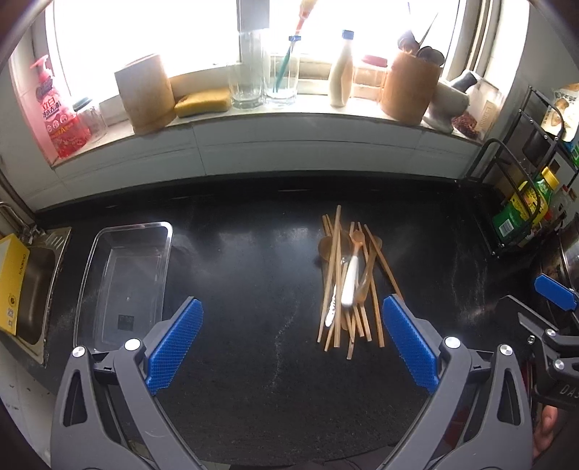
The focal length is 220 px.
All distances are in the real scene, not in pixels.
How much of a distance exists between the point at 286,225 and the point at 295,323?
0.18 m

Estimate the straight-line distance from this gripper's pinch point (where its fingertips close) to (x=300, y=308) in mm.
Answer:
224

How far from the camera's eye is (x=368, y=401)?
25.3cm

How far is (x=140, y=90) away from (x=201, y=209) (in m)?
0.28

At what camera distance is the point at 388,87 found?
0.33 meters

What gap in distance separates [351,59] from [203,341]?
1.727 ft

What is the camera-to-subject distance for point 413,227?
436 mm

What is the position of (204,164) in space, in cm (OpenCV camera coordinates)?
(-17.5, -14.3, 41.6)

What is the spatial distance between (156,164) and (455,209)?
28.97 inches

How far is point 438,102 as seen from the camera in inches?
12.36

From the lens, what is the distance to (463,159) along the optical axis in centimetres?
42.4

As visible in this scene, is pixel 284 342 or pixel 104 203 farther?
pixel 104 203

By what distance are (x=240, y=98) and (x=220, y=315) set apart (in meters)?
0.37

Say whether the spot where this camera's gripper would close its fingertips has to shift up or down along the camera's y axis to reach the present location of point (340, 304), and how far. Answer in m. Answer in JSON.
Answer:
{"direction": "down", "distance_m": 0.072}

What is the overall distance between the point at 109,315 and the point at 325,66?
65.4cm

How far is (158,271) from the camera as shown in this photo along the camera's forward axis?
1.175 ft

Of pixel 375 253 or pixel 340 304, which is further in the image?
pixel 375 253

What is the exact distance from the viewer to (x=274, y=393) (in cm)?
26.3

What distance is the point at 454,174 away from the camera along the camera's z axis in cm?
46.9

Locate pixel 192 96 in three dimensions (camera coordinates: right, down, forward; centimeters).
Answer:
(-18.4, -26.0, 33.0)

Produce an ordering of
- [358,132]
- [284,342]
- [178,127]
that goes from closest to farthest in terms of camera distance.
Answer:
1. [284,342]
2. [178,127]
3. [358,132]

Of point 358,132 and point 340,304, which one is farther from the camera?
point 358,132

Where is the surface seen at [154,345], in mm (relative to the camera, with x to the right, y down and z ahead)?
(-55, 45, 70)

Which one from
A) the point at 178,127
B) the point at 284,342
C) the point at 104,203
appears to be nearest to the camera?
the point at 284,342

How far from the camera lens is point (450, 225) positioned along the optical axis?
44.6 cm

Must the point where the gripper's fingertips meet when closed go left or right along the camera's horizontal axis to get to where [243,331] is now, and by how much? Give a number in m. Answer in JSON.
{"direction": "left", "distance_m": 0.072}

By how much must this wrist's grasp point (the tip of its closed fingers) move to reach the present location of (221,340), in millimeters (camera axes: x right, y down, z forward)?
(-105, 128, 173)
